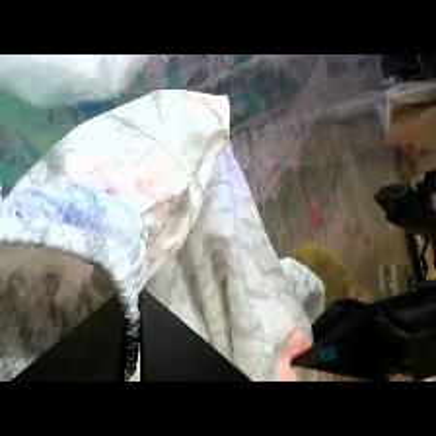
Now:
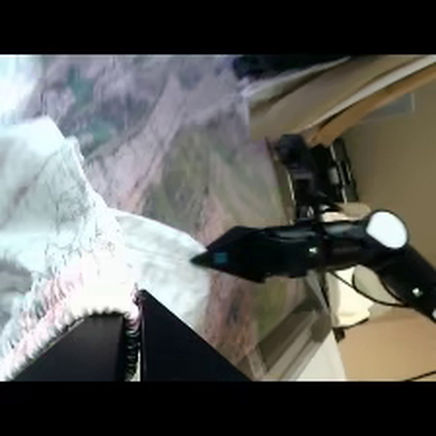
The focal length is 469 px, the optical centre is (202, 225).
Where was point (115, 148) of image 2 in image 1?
[262, 124]
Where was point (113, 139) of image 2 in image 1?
[262, 113]
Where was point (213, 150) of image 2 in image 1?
[346, 148]
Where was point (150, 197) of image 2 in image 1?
[286, 184]
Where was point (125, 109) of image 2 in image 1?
[276, 85]
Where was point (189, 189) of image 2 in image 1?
[321, 184]
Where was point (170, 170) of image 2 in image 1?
[307, 159]
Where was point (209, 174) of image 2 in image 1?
[340, 172]
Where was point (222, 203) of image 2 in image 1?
[348, 206]
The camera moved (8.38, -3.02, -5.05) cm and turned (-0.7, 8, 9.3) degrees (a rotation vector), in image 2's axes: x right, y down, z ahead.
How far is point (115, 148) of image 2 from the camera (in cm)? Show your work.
Match in image 1: (262, 124)
Lens distortion: small
Corrected for the turn = (262, 124) rotated by (0.7, -8, -9.3) degrees = (179, 116)
Shift in x = 179 − 115 = 64 px
Pixels from centre = 179 − 202 = -23 px
Depth = (focal length × move right − pixels from centre × move ahead) ÷ shift = (469 × 8.38 − (-23) × (-5.05)) ÷ 64 = (3930.22 − 116.15) ÷ 64 = 3814.07 ÷ 64 = 59.6 cm
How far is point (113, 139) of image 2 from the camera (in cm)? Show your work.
Match in image 1: (262, 113)
Lens distortion: small
Corrected for the turn = (262, 113) rotated by (0.7, -8, -9.3) degrees = (177, 105)
Shift in x = 177 − 113 = 64 px
Pixels from centre = 177 − 202 = -25 px
Depth = (focal length × move right − pixels from centre × move ahead) ÷ shift = (469 × 8.38 − (-25) × (-5.05)) ÷ 64 = (3930.22 − 126.25) ÷ 64 = 3803.97 ÷ 64 = 59.4 cm
